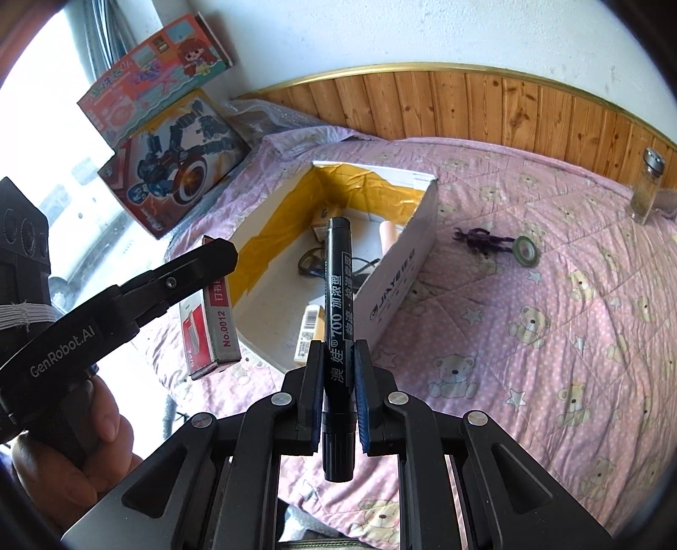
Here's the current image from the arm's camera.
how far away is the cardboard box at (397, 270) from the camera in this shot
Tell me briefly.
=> Close to 284 mm.
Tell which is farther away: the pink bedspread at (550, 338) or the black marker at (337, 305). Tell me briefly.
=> My answer is the pink bedspread.
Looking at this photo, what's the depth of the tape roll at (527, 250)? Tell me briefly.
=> Looks like 323 mm.
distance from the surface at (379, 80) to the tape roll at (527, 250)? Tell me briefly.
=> It's about 556 mm.
